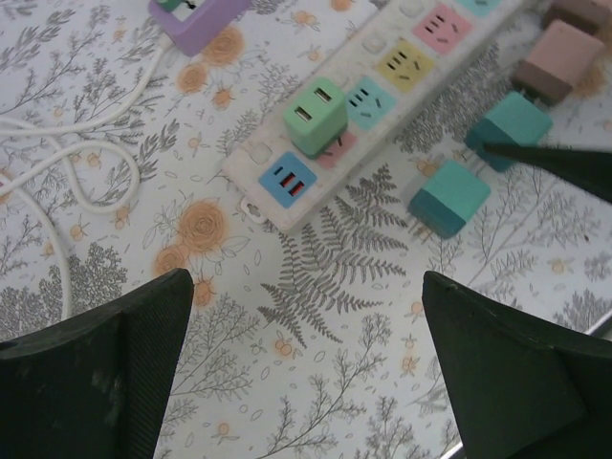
Q1. If the photo were cut along a vertical line running between the purple USB strip seen at (194,32) and the white socket strip seen at (356,61), which piece would hold the purple USB strip seen at (194,32), the left or right one?
A1. left

Q2. If a tool sweeps the teal plug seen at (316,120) rightward in the camera image, does the teal plug get closer to the purple USB strip seen at (194,32)?
A2. no

